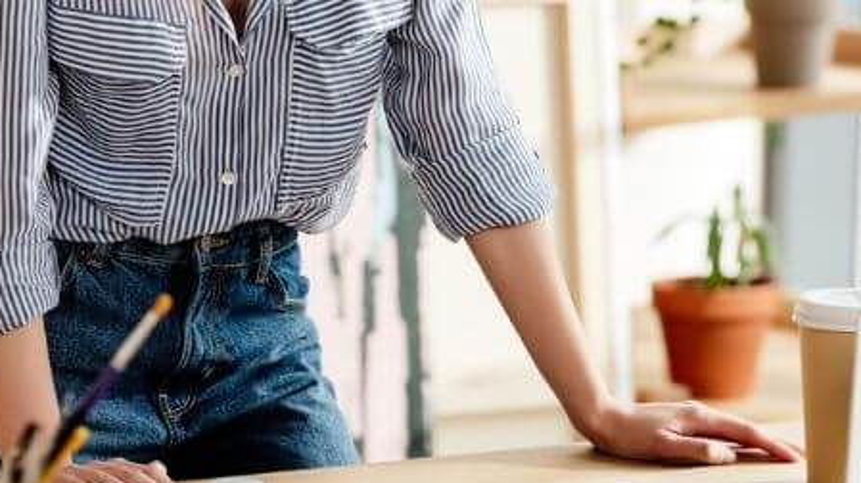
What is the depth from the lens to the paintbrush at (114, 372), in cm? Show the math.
Edge pixels: (171, 296), (46, 458)
Physical size across the line of sight ≈ 11.2 cm
Size in the image = √((171 - 46)² + (458 - 296)²) = 205 px
Focal length ≈ 3060 px
Distance from the camera = focal length × physical size / size in the image = 3060 × 11.2 / 205 = 167.2 cm
